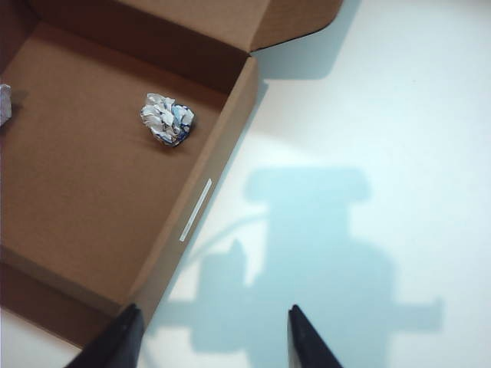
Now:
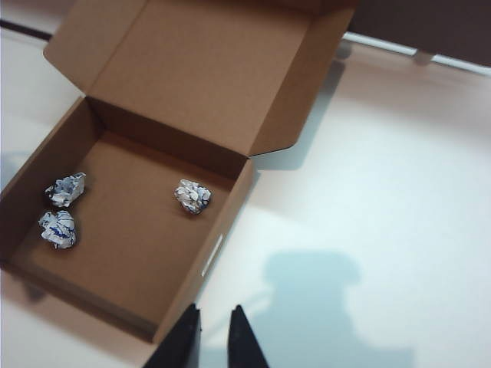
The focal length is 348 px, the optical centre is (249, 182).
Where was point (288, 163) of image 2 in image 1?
[310, 70]
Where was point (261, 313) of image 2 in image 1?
[268, 288]
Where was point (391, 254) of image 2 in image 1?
[459, 205]
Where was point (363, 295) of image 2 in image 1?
[415, 264]
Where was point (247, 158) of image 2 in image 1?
[248, 55]
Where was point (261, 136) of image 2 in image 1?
[271, 17]
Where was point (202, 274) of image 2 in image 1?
[183, 238]
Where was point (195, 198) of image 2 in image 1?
[169, 123]
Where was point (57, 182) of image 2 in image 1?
out of view
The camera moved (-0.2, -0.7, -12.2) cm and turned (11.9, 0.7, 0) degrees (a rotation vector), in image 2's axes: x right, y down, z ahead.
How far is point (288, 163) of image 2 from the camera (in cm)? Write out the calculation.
Match in image 1: (310, 70)
Lens distortion: small
With the camera's turn undone = (310, 70) rotated by (-11.9, -0.7, 0) degrees = (303, 146)
Parallax in y = 146 - 163 = -17 px
Pixels from centre = 146 - 182 = -36 px
Depth = (focal length * move down - pixels from centre * move ahead) / parallax = (348 * (-0.7) - (-36) * (-12.2)) / (-17) = (-243.6 - 439.2) / (-17) = -682.8 / (-17) = 40.2 cm
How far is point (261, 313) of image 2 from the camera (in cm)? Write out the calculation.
Match in image 1: (268, 288)
Lens distortion: small
With the camera's turn undone = (268, 288) rotated by (-11.9, -0.7, 0) degrees = (265, 374)
Parallax in y = 374 - 313 = 61 px
Pixels from centre = 374 - 182 = 192 px
Depth = (focal length * move down - pixels from centre * move ahead) / parallax = (348 * (-0.7) - 192 * (-12.2)) / 61 = (-243.6 - (-2342.4)) / 61 = 2098.8 / 61 = 34.4 cm
